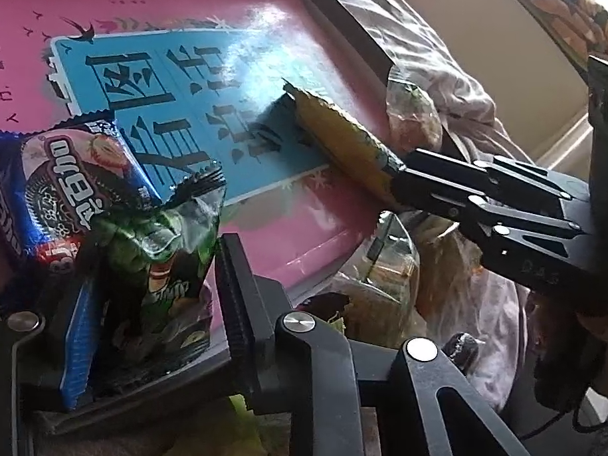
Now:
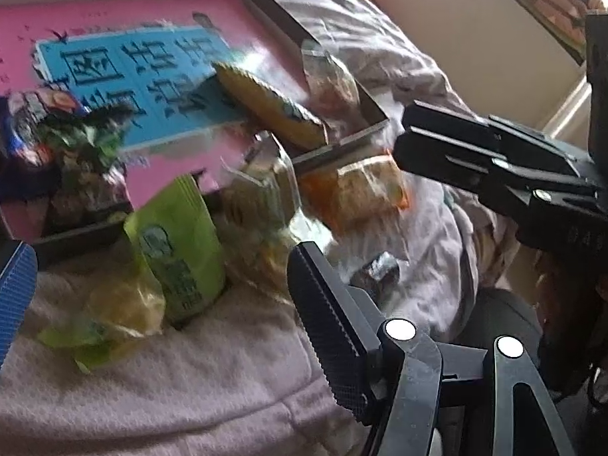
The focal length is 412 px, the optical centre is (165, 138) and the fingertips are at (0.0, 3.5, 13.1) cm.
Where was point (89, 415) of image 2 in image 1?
out of view
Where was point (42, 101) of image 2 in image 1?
[75, 153]
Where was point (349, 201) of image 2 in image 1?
[441, 275]
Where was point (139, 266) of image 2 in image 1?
[245, 438]
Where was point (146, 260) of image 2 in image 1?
[254, 430]
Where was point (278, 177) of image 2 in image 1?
[408, 281]
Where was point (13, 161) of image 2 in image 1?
[31, 264]
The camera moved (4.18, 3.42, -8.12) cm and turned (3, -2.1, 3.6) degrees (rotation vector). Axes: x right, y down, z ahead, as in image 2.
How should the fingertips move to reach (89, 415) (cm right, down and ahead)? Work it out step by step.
Match in image 1: out of view, so can't triangulate
Depth: about 13.2 cm
Right of the camera: about -3.0 cm
Down from the camera: about 10.8 cm
Offset = (right, down, depth) - fingertips = (-3.0, 10.8, 13.2) - (0.0, 3.5, 13.1) = (-3.0, 7.3, 0.1) cm
Would the fingertips close on that exact spot? no
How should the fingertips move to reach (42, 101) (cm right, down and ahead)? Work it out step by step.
Match in image 1: (75, 153)
Lens distortion: small
With the camera's turn undone = (75, 153) rotated by (-3, 2.1, -3.6) degrees = (92, 180)
Parallax in y = 180 - 101 = 79 px
Pixels from centre = 180 - 138 = 42 px
Depth = (focal length * move down - pixels from centre * move ahead) / parallax = (412 * 3.42 - 42 * (-8.12)) / 79 = (1409.04 - (-341.04)) / 79 = 1750.08 / 79 = 22.2 cm
Right of the camera: about -6.9 cm
Down from the camera: about -2.1 cm
Offset = (right, down, depth) - fingertips = (-6.9, -2.1, 22.2) - (0.0, 3.5, 13.1) = (-6.9, -5.6, 9.1) cm
Would the fingertips close on that exact spot? no
